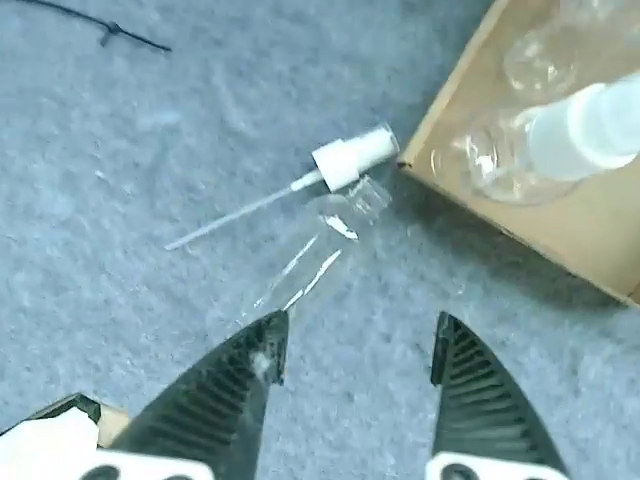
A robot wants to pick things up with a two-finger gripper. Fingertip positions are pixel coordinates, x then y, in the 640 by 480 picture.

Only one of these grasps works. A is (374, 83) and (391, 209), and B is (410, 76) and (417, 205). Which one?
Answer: A

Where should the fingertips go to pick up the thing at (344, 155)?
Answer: [[337, 118], [377, 191]]

